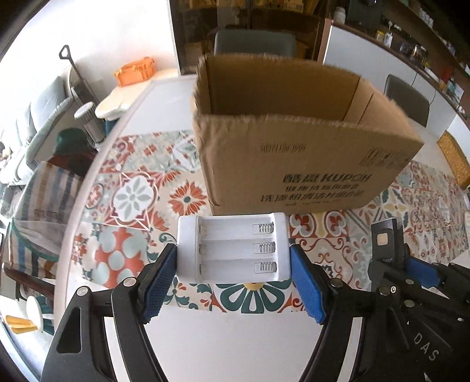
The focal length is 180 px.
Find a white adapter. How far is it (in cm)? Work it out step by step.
Position in the image: (238, 248)
Opposite edges: (232, 215), (233, 282)
Span in the image = √((233 − 232)² + (282 − 215)²) = 67 px
Physical span ≈ 4.5 cm
Depth = focal length × physical span ÷ span in the image = 180 × 4.5 ÷ 67 = 12.1 cm
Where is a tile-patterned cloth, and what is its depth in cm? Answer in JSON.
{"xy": [149, 179], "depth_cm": 26.4}
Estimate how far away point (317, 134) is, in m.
0.10
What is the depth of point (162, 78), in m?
1.01
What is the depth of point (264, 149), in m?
0.12
